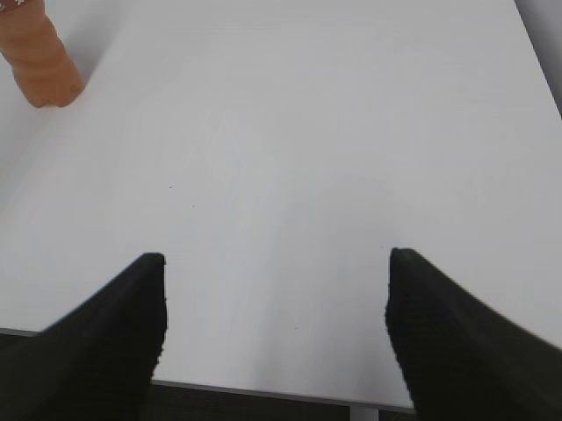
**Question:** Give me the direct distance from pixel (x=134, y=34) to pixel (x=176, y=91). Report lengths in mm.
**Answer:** ~126 mm

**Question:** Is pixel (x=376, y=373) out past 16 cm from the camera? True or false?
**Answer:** true

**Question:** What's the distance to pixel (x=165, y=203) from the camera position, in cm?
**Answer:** ~39.9 cm

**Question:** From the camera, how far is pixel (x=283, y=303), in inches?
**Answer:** ~13.6 in

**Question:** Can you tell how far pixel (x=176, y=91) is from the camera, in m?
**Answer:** ~0.488 m

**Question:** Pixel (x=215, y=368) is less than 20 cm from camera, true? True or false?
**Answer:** false

